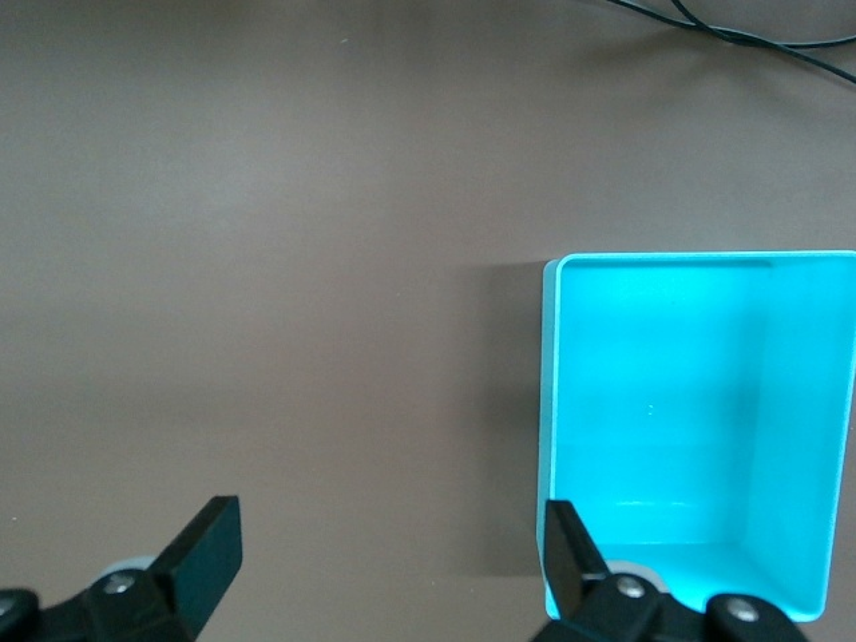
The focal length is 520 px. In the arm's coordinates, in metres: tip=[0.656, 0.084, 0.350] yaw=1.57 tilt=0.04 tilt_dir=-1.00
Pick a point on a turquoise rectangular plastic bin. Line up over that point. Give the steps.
Turquoise rectangular plastic bin: at (697, 375)
Where the gripper would land: (428, 335)
Error right in the picture ≈ 0.268 m
Error up in the picture ≈ -0.042 m
Picture right, in the arm's axes = (cos(yaw), sin(yaw)) = (cos(1.57), sin(1.57)) = (0.001, 1.000)
Picture up, in the arm's axes = (-sin(yaw), cos(yaw)) = (-1.000, 0.001)
Move = error right × picture right + error up × picture up = 0.268 × (0.001, 1.000) + (-0.042) × (-1.000, 0.001) = (0.042, 0.268) m
Target = tip + move = (0.656, 0.084) + (0.042, 0.268) = (0.698, 0.352) m
Length of the move = √(0.042² + 0.268²) = 0.271 m
Lined up before moving (within 0.02 m)? 0.271 ≥ 0.02, so no
